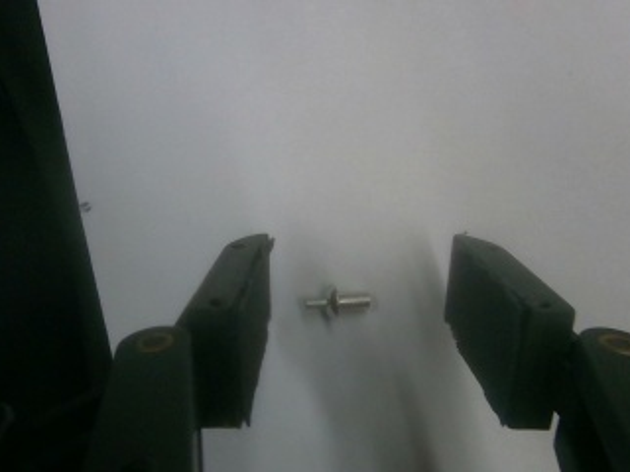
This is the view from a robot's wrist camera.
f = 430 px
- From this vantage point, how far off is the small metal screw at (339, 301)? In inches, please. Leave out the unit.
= 4.5
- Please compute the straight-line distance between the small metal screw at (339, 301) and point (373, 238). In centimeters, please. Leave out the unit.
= 2.0
